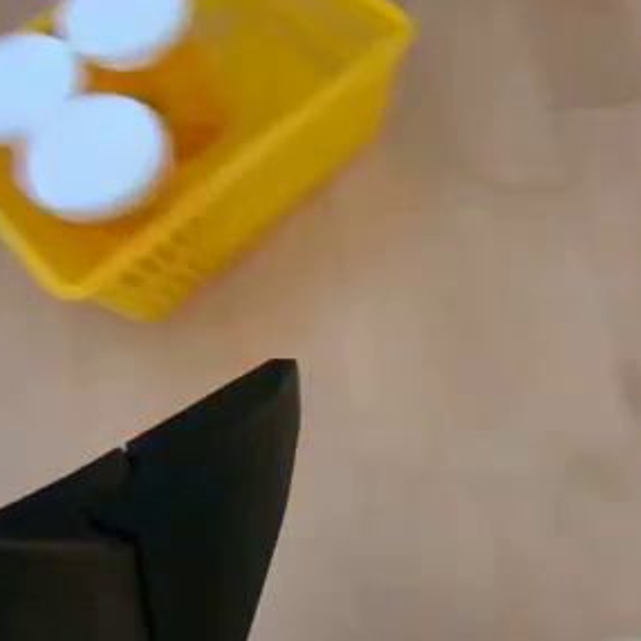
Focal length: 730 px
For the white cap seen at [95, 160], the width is 4 cm.
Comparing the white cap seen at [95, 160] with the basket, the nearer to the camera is the white cap.
